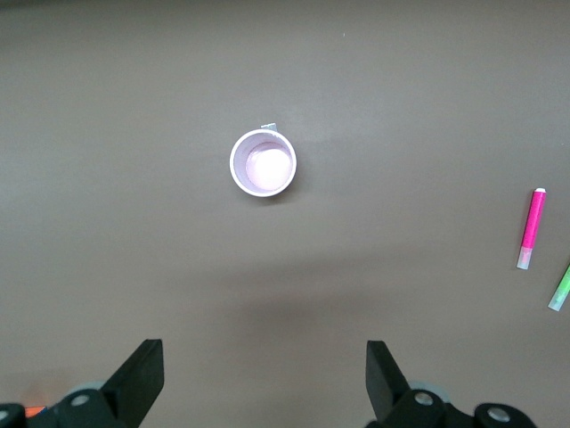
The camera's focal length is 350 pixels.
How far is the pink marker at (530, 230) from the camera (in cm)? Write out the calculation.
Actual size ≈ 13.0 cm
Opposite edges: (522, 268), (540, 188)
Size in pixels = √((540 - 522)² + (268 - 188)²) = 82 px
Distance from the camera = focal length · actual size / size in pixels = 350 · 13.0 / 82 = 55.5 cm
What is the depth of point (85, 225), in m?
0.58
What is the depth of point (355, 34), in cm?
53.5
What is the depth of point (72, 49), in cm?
55.4
